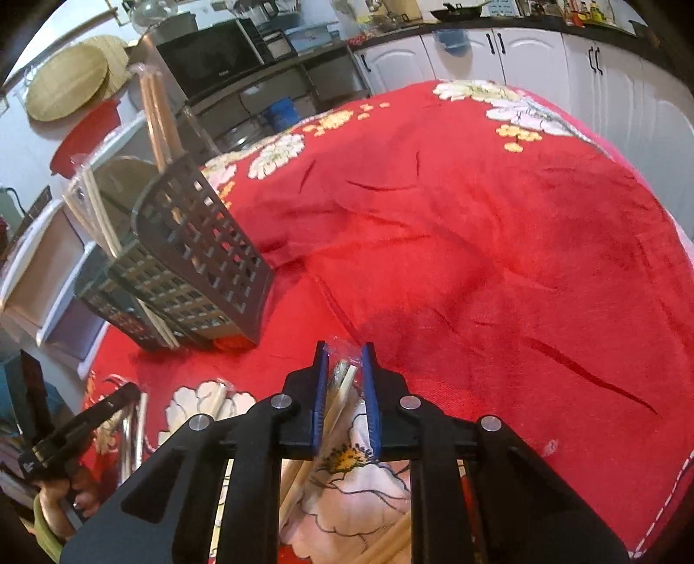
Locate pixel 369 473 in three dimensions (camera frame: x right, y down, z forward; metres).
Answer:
(0.011, 0.085, 0.098)

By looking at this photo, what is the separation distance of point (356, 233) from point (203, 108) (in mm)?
770

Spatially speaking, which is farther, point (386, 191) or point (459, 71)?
point (459, 71)

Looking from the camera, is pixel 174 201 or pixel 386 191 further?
pixel 386 191

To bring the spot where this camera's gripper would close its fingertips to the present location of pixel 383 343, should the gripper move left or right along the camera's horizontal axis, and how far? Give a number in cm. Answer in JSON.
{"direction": "right", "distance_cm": 1.9}

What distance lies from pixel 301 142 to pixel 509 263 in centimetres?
35.9

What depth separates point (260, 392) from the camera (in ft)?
0.493

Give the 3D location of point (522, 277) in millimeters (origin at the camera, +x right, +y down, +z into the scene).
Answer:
(95, -4, 119)

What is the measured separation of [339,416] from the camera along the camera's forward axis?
0.386 ft

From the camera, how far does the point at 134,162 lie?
139mm

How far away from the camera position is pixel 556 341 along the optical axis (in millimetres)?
94

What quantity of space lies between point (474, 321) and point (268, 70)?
1117 millimetres

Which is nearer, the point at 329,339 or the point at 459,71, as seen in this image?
the point at 329,339

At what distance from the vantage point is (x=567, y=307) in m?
0.098

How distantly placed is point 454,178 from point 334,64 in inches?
65.99

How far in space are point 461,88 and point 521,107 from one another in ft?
0.407

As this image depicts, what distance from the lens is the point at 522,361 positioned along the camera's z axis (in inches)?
3.87

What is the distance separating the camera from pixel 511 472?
0.042 m

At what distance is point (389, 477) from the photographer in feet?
0.308

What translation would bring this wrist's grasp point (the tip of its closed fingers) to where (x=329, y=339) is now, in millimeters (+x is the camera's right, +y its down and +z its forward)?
(-9, -6, 20)

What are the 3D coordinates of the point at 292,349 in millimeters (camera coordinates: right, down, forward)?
(-32, 39, 159)

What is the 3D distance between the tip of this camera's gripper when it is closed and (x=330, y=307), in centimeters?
4.1

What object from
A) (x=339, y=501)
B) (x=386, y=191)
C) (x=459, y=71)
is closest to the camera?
(x=339, y=501)

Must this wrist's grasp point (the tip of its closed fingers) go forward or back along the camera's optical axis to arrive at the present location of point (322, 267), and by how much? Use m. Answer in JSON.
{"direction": "forward", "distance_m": 0.052}

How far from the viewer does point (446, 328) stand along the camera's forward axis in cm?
12.4

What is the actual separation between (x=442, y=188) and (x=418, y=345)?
11.9 centimetres

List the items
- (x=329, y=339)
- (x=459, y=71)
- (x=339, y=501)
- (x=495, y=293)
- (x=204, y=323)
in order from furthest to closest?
(x=459, y=71), (x=204, y=323), (x=329, y=339), (x=495, y=293), (x=339, y=501)
